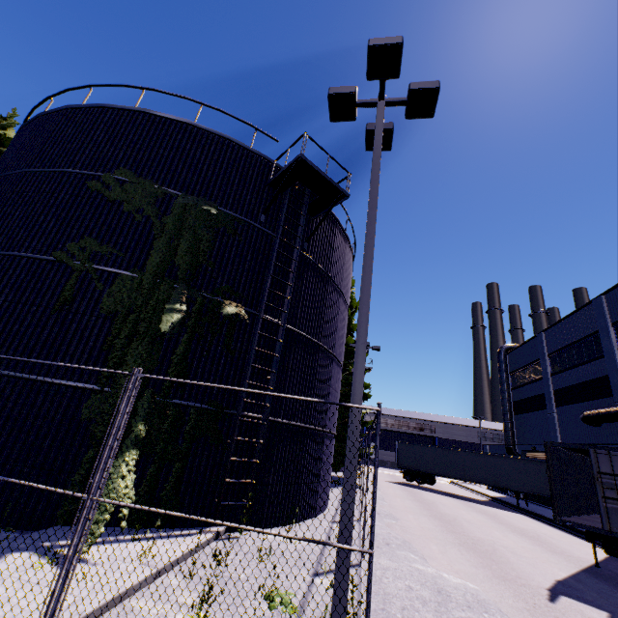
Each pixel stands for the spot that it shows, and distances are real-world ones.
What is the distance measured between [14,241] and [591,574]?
20397 millimetres

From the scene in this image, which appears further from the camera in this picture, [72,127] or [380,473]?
[380,473]

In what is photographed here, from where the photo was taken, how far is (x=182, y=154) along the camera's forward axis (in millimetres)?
10469

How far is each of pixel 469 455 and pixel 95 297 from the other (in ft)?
97.6

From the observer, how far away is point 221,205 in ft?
34.2

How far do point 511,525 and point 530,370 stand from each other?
66.0ft

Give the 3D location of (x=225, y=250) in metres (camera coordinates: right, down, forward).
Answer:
(-2.71, -1.89, 10.02)

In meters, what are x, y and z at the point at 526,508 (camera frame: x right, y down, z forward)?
(15.94, 14.60, 22.62)

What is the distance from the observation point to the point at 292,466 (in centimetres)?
1012

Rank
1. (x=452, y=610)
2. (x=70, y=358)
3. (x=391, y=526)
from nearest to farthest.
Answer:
(x=452, y=610) < (x=70, y=358) < (x=391, y=526)

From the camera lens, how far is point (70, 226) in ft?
29.2

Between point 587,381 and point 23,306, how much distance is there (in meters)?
32.7

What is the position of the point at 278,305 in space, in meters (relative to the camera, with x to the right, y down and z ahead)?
(-1.06, -0.12, 10.75)

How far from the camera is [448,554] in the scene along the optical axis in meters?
9.66

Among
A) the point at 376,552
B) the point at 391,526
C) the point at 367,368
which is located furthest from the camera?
the point at 367,368

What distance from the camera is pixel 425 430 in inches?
2196

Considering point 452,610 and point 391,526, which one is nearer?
point 452,610

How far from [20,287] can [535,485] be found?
31.4 metres

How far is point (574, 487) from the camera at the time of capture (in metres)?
11.6

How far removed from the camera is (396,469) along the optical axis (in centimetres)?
5003

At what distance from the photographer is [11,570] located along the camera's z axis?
4.61 m

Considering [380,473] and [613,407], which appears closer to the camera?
[613,407]

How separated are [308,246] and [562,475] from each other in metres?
12.5
